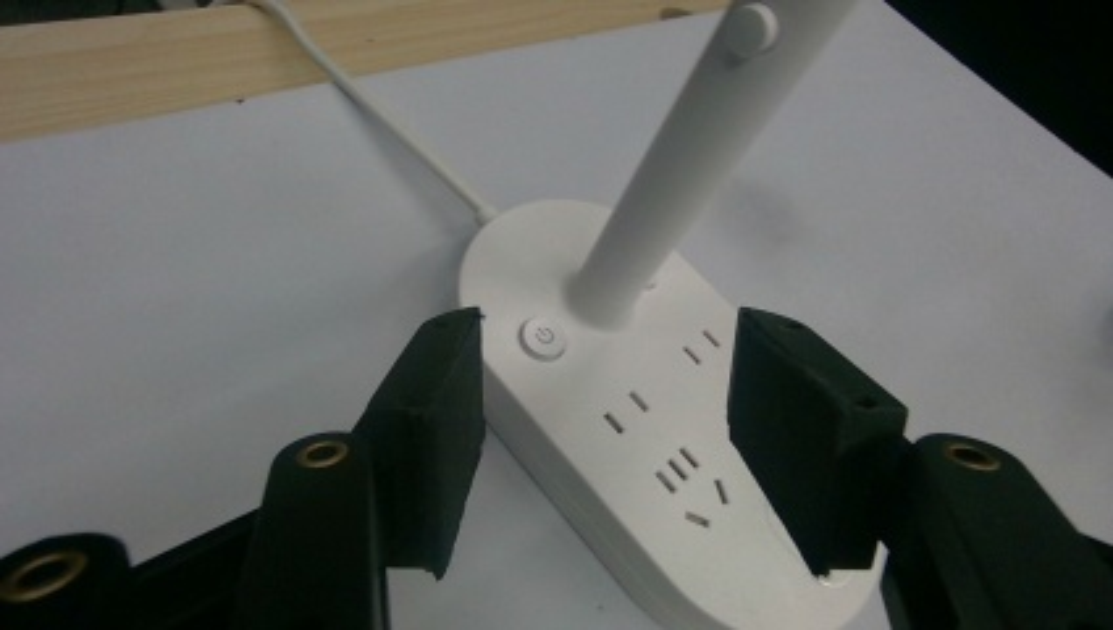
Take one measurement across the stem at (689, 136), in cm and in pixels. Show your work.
Actual size ~ 2.0 cm
Opposite edges: (664, 118), (730, 167)
Apparent size = sqrt((730 - 664)**2 + (167 - 118)**2) = 82 px
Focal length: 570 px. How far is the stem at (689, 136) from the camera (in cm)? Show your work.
Distance = focal length * actual size / apparent size = 570 * 2.0 / 82 = 13.9 cm
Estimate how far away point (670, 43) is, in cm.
38.3
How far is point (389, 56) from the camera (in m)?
0.327
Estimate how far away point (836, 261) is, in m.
0.314
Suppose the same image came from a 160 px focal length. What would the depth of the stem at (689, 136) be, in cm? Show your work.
Distance = focal length * actual size / apparent size = 160 * 2.0 / 82 = 3.9 cm
